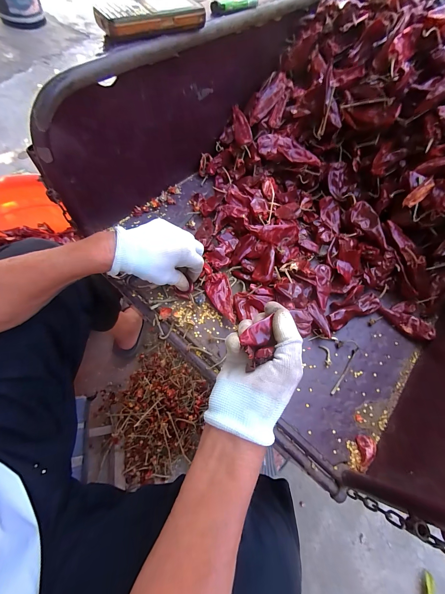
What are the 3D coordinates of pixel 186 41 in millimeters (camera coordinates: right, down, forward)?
(-49, -343, 329)

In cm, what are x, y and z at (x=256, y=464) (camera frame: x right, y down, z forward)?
(2.8, 14.1, 20.6)

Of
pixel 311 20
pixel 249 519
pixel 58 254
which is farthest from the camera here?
pixel 311 20

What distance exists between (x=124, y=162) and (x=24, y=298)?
0.278 meters

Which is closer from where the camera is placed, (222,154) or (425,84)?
(425,84)

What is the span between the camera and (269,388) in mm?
211

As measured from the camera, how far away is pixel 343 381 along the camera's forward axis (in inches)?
14.17

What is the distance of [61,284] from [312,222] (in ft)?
1.418

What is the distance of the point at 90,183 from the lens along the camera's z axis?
39.8cm

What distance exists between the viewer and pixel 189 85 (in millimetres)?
397

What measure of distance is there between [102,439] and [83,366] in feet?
0.710

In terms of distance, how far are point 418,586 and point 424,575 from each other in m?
0.026

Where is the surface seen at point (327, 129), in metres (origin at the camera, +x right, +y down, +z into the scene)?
(0.200, -0.320, 0.468)

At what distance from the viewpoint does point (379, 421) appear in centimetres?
33.5

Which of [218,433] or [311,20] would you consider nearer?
[218,433]

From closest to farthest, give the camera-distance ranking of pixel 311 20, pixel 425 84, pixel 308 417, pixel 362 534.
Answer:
pixel 308 417 → pixel 425 84 → pixel 311 20 → pixel 362 534

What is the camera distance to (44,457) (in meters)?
0.375

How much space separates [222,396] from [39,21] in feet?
8.488

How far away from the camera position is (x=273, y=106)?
47.7 cm

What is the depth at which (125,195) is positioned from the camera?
1.550 ft

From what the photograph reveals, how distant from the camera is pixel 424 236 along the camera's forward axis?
1.367 ft

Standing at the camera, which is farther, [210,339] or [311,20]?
[311,20]

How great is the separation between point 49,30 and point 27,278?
7.649ft
